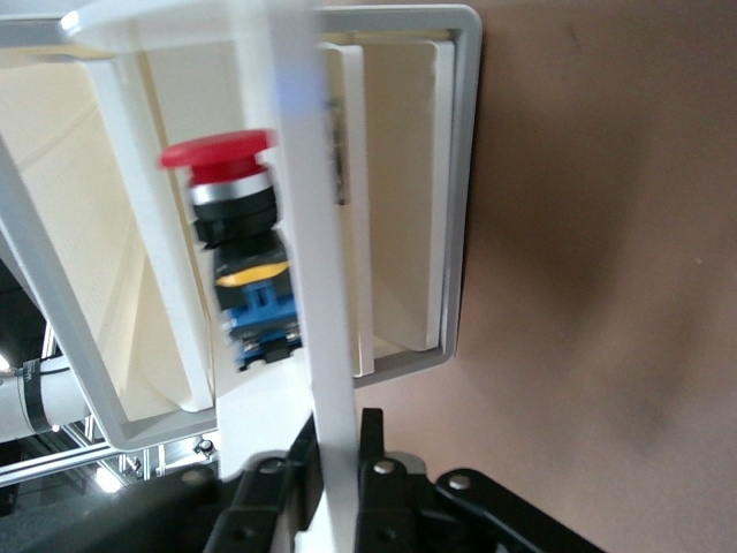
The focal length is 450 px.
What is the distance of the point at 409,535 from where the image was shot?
0.09 metres

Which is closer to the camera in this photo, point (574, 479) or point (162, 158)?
point (162, 158)

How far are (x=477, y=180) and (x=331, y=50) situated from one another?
13.5 centimetres

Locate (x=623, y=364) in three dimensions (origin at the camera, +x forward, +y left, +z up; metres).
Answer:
(0.224, -0.127, -0.042)

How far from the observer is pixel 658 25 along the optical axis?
0.18 meters

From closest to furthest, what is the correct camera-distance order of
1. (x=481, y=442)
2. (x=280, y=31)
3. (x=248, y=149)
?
(x=280, y=31), (x=248, y=149), (x=481, y=442)

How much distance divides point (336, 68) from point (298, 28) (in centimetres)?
18.2

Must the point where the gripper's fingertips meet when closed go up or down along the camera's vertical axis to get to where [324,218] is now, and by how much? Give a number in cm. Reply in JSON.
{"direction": "up", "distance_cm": 7.8}

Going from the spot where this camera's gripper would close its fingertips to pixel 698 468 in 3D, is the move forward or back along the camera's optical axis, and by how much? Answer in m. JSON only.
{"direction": "forward", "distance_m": 0.031}

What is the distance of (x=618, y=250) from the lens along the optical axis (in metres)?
0.21

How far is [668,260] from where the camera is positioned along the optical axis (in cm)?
19.1

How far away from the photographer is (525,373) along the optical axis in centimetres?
31.0

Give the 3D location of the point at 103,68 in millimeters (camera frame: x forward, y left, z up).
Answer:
(227, 138, 109)

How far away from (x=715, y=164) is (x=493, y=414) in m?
0.25

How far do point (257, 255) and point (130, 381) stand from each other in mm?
286

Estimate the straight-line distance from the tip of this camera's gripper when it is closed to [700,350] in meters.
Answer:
0.15

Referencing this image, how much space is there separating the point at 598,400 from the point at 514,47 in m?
0.21

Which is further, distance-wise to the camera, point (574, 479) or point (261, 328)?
point (574, 479)

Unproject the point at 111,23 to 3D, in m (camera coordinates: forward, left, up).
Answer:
(0.212, 0.125, 0.124)

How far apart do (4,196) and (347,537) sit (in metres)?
0.25

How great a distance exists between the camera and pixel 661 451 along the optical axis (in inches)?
8.32

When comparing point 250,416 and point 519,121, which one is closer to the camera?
point 519,121

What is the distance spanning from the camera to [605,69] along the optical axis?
20.4cm

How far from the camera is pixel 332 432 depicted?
0.13 metres

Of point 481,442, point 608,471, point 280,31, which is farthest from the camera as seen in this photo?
point 481,442

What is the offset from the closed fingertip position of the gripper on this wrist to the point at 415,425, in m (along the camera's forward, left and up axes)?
(0.397, -0.064, -0.119)

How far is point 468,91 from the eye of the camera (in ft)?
0.97
